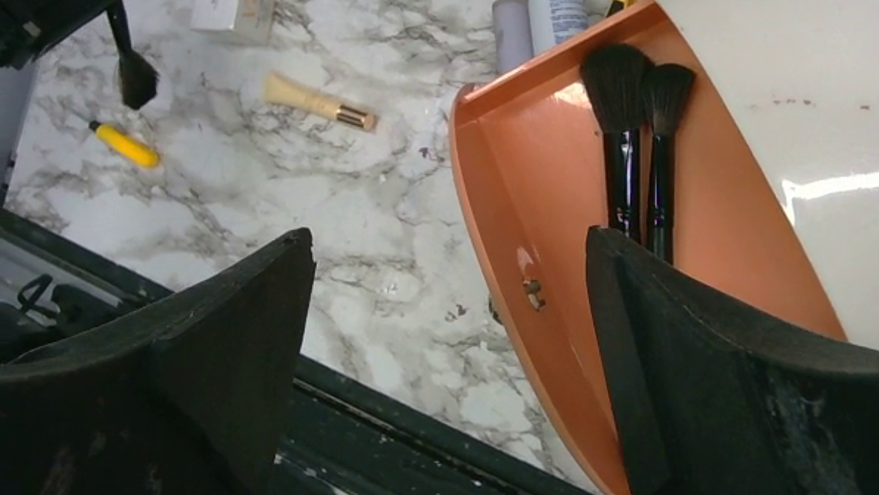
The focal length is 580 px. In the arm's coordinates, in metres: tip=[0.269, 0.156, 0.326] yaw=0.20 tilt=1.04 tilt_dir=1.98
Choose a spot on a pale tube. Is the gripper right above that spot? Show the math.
Pale tube: pixel (281, 90)
Spot straight below the gripper: (562, 242)
Offset right in the image ≈ -0.294 m
Offset up in the image ≈ 0.146 m
Image right, in the arm's axes = (cos(yaw), sin(yaw)) = (cos(0.20), sin(0.20)) = (0.980, 0.199)
Image up, in the arm's axes = (-sin(yaw), cos(yaw)) = (-0.199, 0.980)
Move = offset right × image right + offset up × image up = -0.294 × (0.980, 0.199) + 0.146 × (-0.199, 0.980) = (-0.317, 0.085) m
Goal = tip + move = (0.269, 0.156) + (-0.317, 0.085) = (-0.048, 0.241) m
Distance to move = √((-0.317)² + 0.085²) = 0.328 m
Lined up (within 0.02 m)? 0.328 ≥ 0.02, so no
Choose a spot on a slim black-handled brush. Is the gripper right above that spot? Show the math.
Slim black-handled brush: pixel (611, 68)
Spot straight below the gripper: (562, 242)
Offset right in the image ≈ 0.030 m
Offset up in the image ≈ 0.076 m
Image right, in the arm's axes = (cos(yaw), sin(yaw)) = (cos(0.20), sin(0.20)) = (0.980, 0.199)
Image up, in the arm's axes = (-sin(yaw), cos(yaw)) = (-0.199, 0.980)
Move = offset right × image right + offset up × image up = 0.030 × (0.980, 0.199) + 0.076 × (-0.199, 0.980) = (0.014, 0.080) m
Goal = tip + move = (0.269, 0.156) + (0.014, 0.080) = (0.283, 0.236) m
Distance to move = √(0.014² + 0.080²) = 0.081 m
Lined up (within 0.02 m)? 0.081 ≥ 0.02, so no
